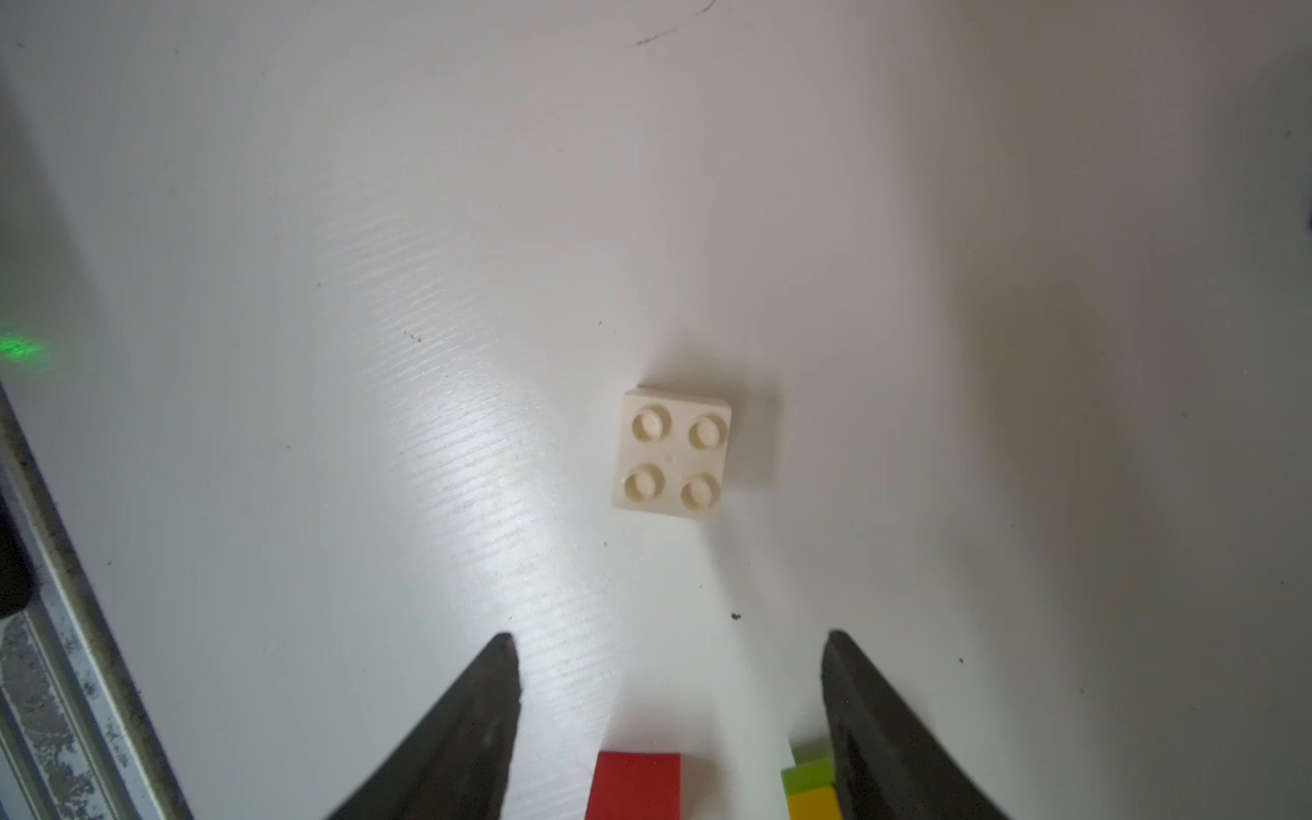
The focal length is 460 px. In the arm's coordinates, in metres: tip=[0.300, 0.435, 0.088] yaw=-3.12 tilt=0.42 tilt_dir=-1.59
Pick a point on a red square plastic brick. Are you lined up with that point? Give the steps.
Red square plastic brick: pixel (635, 781)
Spot straight below the gripper: (670, 544)
Offset right in the picture ≈ -0.013 m
Offset up in the picture ≈ -0.079 m
Picture right, in the arm's axes = (cos(yaw), sin(yaw)) = (cos(-3.12), sin(-3.12)) = (-1.000, -0.022)
Picture up, in the arm's axes = (-sin(yaw), cos(yaw)) = (0.022, -1.000)
Move = offset right * picture right + offset up * picture up = -0.013 * (-1.000, -0.022) + (-0.079) * (0.022, -1.000) = (0.011, 0.079) m
New position = tip + move = (0.300, 0.435) + (0.011, 0.079) = (0.311, 0.514) m
Length of the move = sqrt(0.011^2 + 0.079^2) = 0.080 m
Lined up (within 0.02 m)? 0.080 >= 0.02, so no
